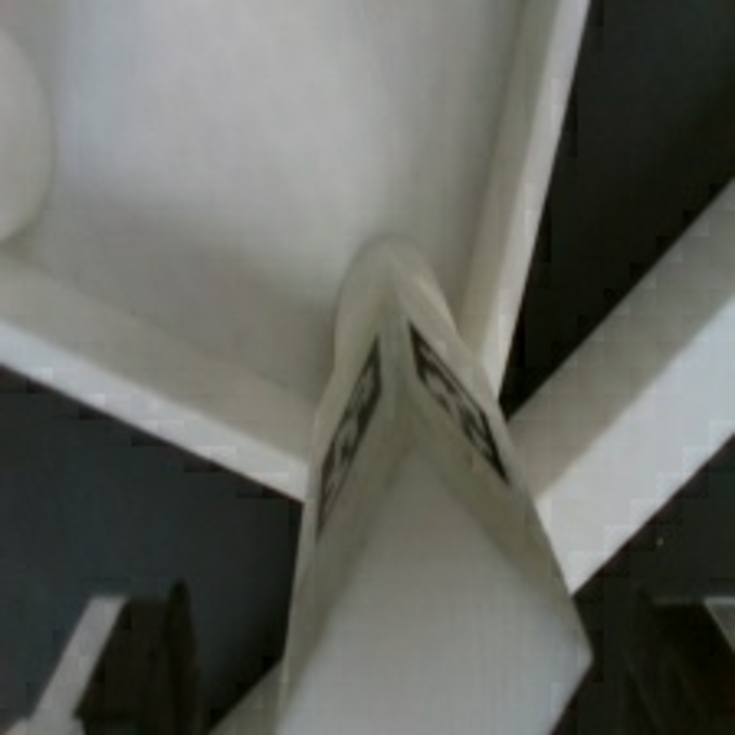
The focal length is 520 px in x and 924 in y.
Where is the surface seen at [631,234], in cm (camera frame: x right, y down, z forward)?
(7.9, -2.2, 15.8)

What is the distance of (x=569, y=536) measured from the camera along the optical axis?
143mm

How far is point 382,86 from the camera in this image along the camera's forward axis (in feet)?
0.477

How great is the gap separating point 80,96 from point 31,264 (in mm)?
32

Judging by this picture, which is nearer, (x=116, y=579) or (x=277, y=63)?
(x=277, y=63)

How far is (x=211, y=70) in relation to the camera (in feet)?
0.468

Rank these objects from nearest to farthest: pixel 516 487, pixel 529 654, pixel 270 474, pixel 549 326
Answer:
pixel 529 654
pixel 516 487
pixel 270 474
pixel 549 326

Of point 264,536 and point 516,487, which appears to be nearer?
point 516,487

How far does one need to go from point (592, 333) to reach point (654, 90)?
4.3cm

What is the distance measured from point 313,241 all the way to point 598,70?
3.41 inches

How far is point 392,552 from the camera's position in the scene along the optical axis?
0.213 feet

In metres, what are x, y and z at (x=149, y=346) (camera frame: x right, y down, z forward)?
(-0.063, -0.002, 0.146)

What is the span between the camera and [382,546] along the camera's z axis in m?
0.065

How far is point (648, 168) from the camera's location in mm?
155

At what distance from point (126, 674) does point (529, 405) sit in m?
0.128

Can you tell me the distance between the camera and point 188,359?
150 mm

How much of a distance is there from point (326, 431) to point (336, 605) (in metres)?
0.049

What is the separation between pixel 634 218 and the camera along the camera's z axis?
15.7 cm

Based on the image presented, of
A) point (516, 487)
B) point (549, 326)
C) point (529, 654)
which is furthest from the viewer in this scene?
point (549, 326)

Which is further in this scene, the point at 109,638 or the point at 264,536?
the point at 264,536

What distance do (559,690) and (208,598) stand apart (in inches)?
5.36

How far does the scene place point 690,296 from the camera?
5.61 inches

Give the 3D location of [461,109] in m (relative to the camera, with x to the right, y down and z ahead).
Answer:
(0.025, -0.040, 0.147)
